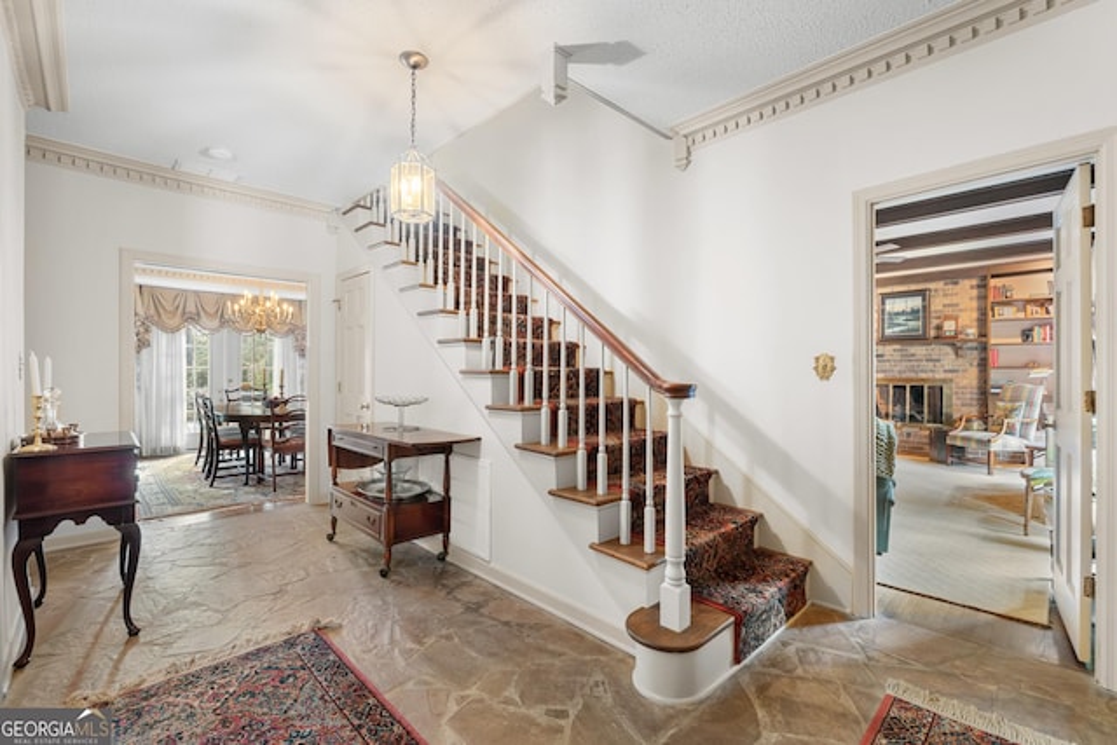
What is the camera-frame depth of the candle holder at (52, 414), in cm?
258.2
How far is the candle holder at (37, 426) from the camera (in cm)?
234.4
